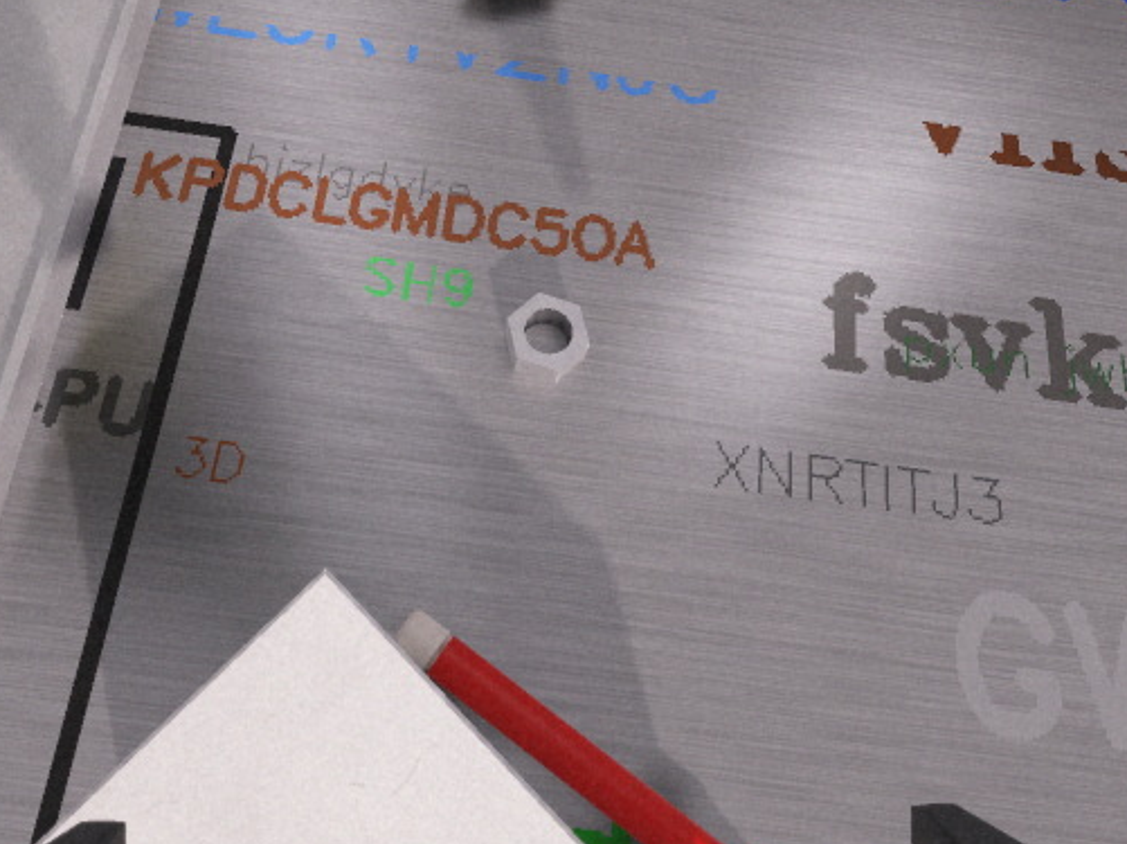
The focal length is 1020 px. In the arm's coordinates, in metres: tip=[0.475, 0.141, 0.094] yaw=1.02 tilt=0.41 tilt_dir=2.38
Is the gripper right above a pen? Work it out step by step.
Pen: at (554, 741)
Where the gripper would land: (506, 822)
Offset right in the picture ≈ 0.013 m
Offset up in the picture ≈ 0.010 m
Picture right, in the arm's axes = (cos(yaw), sin(yaw)) = (cos(1.02), sin(1.02)) = (0.523, 0.852)
Picture up, in the arm's axes = (-sin(yaw), cos(yaw)) = (-0.852, 0.523)
Move = offset right × picture right + offset up × picture up = 0.013 × (0.523, 0.852) + 0.010 × (-0.852, 0.523) = (-0.002, 0.016) m
Goal = tip + move = (0.475, 0.141) + (-0.002, 0.016) = (0.473, 0.157) m
Distance to move = √((-0.002)² + 0.016²) = 0.016 m
Lined up (within 0.02 m)? 0.016 < 0.02, so yes
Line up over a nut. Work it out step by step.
Nut: at (556, 318)
Where the gripper would land: (506, 822)
Offset right in the picture ≈ 0.016 m
Offset up in the picture ≈ 0.096 m
Picture right, in the arm's axes = (cos(yaw), sin(yaw)) = (cos(1.02), sin(1.02)) = (0.523, 0.852)
Picture up, in the arm's axes = (-sin(yaw), cos(yaw)) = (-0.852, 0.523)
Move = offset right × picture right + offset up × picture up = 0.016 × (0.523, 0.852) + 0.096 × (-0.852, 0.523) = (-0.073, 0.064) m
Goal = tip + move = (0.475, 0.141) + (-0.073, 0.064) = (0.402, 0.205) m
Distance to move = √((-0.073)² + 0.064²) = 0.097 m
Lined up before the move (within 0.02 m)? 0.097 ≥ 0.02, so no
